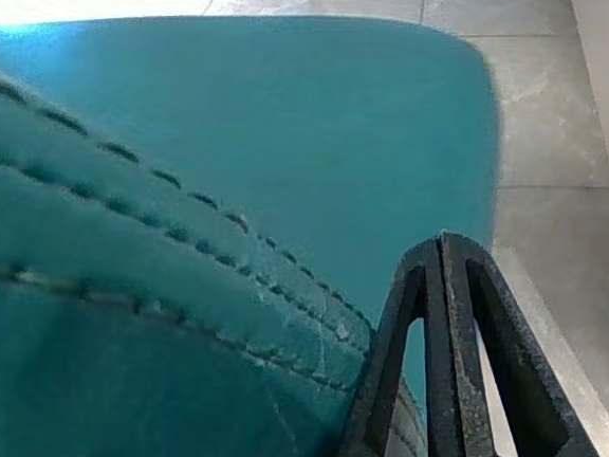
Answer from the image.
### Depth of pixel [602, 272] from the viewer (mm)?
Estimated at 1050 mm.

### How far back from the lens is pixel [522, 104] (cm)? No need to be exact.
Pixel [522, 104] sits about 143 cm away.

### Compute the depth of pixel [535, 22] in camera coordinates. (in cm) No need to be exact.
It's roughly 169 cm from the lens.

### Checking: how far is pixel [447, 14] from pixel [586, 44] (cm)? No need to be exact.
approx 39 cm

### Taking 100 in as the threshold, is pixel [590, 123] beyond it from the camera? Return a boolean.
False

